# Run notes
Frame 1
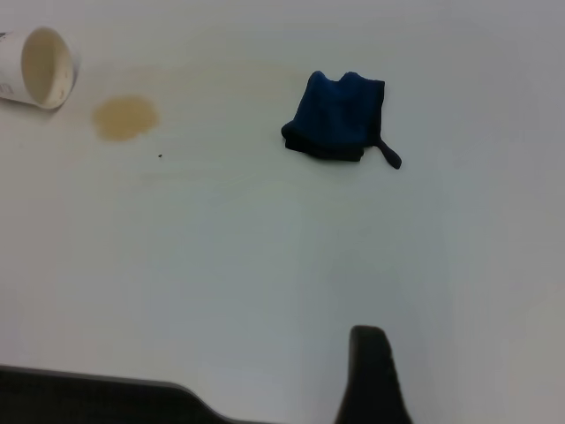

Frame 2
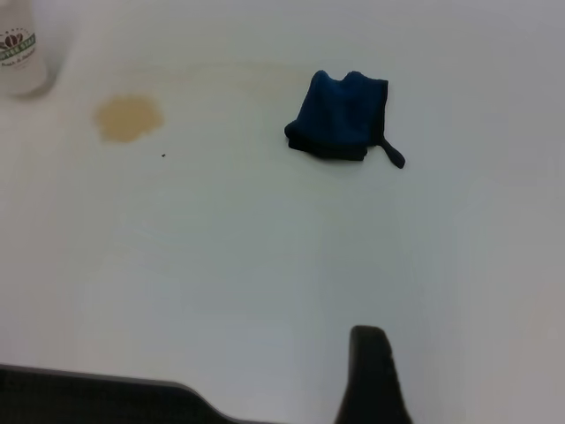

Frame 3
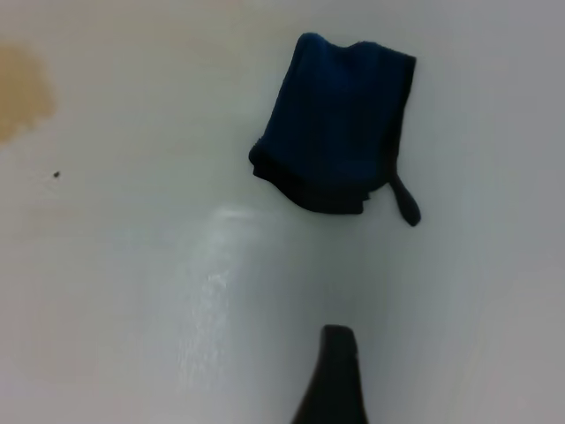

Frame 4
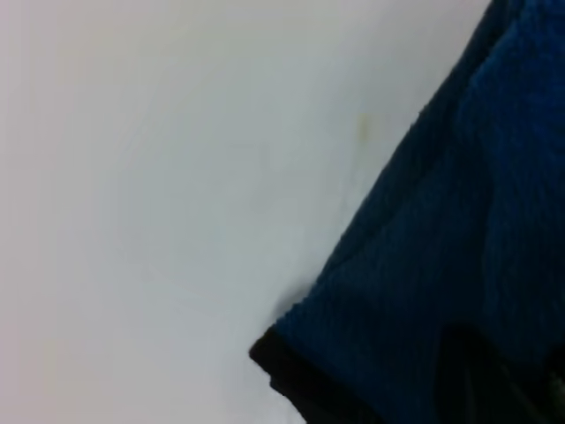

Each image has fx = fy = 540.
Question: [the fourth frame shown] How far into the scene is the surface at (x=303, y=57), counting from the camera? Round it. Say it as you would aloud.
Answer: fourteen centimetres

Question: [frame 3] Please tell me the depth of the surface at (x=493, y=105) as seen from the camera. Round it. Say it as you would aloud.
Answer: forty-three centimetres

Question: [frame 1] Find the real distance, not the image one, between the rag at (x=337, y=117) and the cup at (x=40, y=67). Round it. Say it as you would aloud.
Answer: thirty-four centimetres

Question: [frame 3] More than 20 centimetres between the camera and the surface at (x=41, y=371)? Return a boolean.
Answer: true

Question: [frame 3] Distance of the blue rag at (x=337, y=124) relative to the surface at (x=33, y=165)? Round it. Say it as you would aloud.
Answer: twenty-two centimetres

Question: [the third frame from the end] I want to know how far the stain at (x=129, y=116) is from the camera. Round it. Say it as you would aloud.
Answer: sixty-three centimetres

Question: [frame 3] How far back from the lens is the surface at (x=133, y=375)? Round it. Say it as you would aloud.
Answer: thirty-eight centimetres

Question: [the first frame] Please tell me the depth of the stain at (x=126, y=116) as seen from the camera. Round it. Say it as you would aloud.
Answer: sixty-three centimetres

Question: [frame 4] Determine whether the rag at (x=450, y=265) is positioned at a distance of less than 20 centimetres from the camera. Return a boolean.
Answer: true

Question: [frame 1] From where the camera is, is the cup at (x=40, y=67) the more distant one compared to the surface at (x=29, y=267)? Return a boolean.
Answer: true

